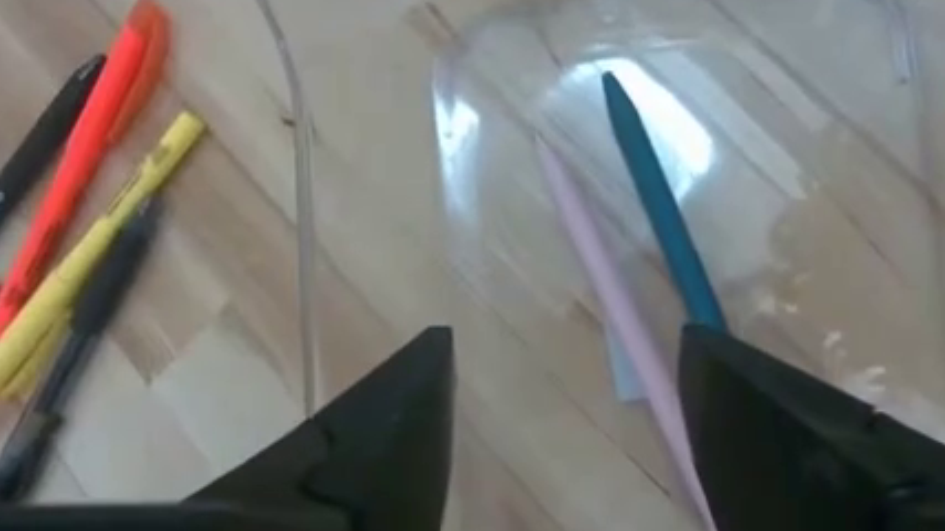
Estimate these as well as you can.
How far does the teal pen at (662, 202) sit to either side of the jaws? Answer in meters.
0.040 metres to the right.
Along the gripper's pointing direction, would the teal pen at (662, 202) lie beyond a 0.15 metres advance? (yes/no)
No.
